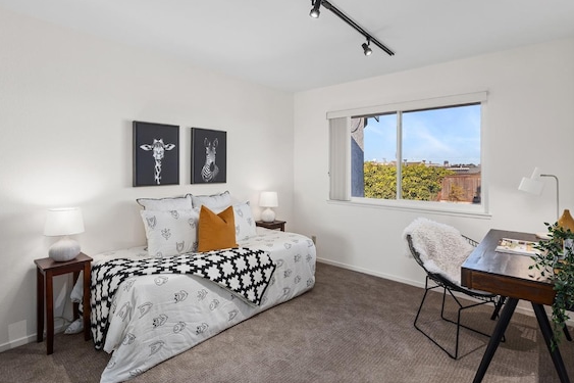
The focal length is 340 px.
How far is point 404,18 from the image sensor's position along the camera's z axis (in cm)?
260

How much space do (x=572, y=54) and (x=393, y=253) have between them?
248 centimetres

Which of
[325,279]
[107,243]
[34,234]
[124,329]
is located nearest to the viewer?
[124,329]

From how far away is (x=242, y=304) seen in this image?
287cm

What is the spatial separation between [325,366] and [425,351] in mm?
765

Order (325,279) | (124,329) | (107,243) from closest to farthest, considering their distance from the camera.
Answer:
(124,329) → (107,243) → (325,279)

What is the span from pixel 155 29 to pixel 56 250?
1.89 m

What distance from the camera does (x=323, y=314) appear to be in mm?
3080

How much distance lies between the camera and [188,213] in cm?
308

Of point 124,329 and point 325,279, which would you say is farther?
point 325,279

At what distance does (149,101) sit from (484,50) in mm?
3267

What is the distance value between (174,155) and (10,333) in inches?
78.3

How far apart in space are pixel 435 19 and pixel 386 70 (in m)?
1.27

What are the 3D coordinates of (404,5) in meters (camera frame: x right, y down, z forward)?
(0.82, -1.30, 2.41)

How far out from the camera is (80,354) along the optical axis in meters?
2.33

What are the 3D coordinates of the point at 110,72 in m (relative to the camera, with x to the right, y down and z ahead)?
(-1.59, -1.07, 2.98)

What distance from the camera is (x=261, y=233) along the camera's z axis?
3.85 metres

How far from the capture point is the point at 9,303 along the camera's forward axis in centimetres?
241

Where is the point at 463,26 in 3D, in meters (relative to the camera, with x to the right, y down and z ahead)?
(1.40, -1.31, 2.74)

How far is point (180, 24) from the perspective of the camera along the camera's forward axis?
8.62 ft

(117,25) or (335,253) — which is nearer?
(117,25)

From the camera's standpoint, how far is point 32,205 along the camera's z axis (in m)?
2.51

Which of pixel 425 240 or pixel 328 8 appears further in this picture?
pixel 425 240
